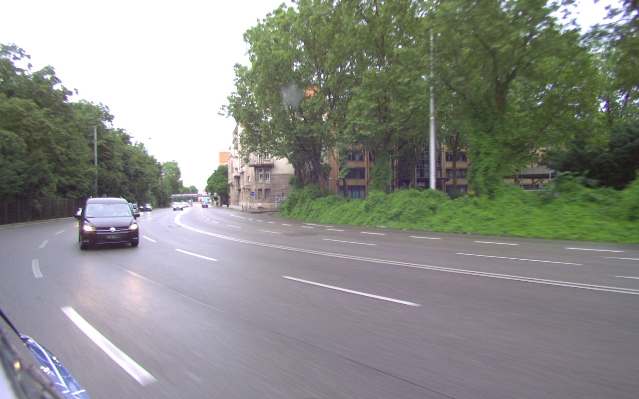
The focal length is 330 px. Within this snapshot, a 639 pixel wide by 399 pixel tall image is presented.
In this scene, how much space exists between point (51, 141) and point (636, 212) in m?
42.9

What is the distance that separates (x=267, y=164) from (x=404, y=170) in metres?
23.5

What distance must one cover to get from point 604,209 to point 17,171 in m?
34.5

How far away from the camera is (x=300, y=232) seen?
18.3 metres

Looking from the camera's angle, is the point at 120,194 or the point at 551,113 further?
the point at 120,194

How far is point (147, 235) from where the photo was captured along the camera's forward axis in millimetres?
17366

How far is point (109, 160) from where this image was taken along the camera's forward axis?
53.2 metres

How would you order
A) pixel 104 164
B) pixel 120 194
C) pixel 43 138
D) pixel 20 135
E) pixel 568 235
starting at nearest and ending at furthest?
pixel 568 235 → pixel 20 135 → pixel 43 138 → pixel 104 164 → pixel 120 194

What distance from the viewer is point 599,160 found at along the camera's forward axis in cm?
2515

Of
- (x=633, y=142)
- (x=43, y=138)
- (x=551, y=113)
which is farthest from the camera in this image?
(x=43, y=138)

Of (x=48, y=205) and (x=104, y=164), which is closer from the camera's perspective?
(x=48, y=205)

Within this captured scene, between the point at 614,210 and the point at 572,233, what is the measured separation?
2520 mm

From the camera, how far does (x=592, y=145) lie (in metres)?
25.3

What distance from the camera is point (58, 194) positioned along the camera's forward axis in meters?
36.3

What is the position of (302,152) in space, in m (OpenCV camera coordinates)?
(-1.27, -4.54, 33.46)

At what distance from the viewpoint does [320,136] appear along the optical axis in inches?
1141

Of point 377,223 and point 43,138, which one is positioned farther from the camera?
point 43,138

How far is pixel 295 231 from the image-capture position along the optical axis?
19.0m

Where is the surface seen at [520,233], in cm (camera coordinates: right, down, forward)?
(987, 163, 1593)

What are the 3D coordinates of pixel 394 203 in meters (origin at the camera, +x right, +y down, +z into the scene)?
(5.61, 0.34, 23.15)

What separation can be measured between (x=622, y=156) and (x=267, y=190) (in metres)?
45.7

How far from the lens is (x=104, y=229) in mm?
12006

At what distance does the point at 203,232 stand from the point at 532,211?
57.6 feet
